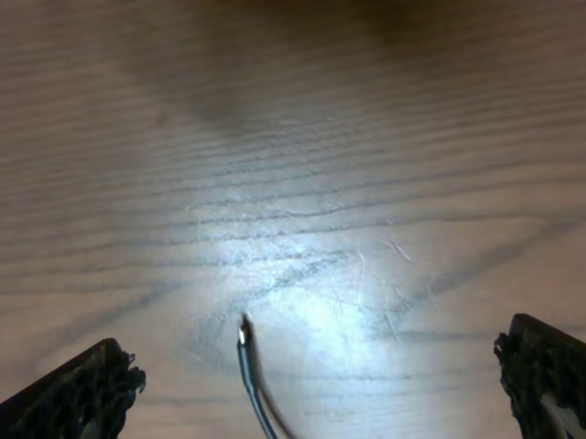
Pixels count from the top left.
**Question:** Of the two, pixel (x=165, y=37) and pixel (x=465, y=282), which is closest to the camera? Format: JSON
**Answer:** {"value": "pixel (x=165, y=37)"}

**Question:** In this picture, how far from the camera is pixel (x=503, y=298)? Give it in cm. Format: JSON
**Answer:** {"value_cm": 19.1}

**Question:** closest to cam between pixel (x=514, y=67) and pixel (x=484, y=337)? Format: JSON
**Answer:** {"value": "pixel (x=514, y=67)"}

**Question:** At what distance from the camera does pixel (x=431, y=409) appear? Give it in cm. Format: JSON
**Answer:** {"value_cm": 21.7}

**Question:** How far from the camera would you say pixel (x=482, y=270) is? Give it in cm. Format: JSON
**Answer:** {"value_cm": 18.5}

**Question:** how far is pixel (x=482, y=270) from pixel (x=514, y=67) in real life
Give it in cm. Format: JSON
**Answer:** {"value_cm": 9.0}

